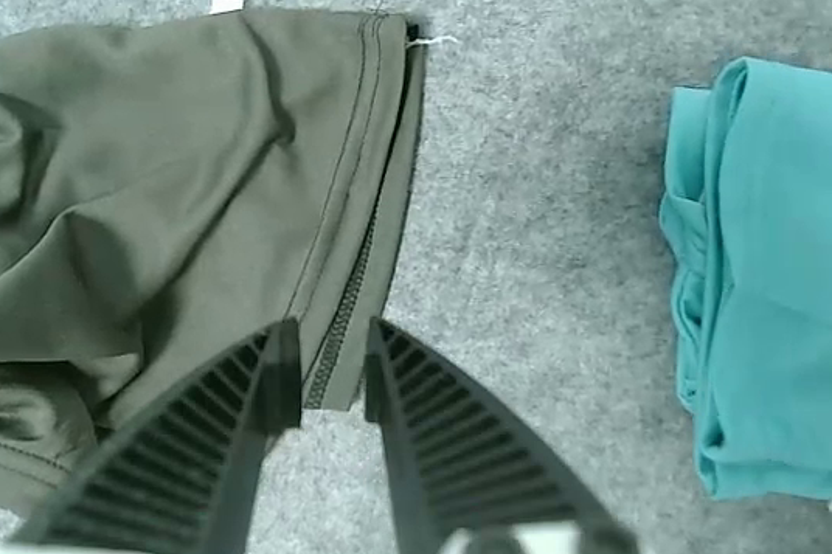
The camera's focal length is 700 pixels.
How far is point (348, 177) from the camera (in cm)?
27.9
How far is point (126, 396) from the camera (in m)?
0.28
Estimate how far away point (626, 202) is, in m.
0.27
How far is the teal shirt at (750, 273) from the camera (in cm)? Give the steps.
Actual span ≈ 14.3 cm
Endpoints: (750, 59), (750, 494)
Span in the image = 494 - 59 = 435 px
Depth = focal length * actual span / span in the image = 700 * 14.3 / 435 = 23.0 cm
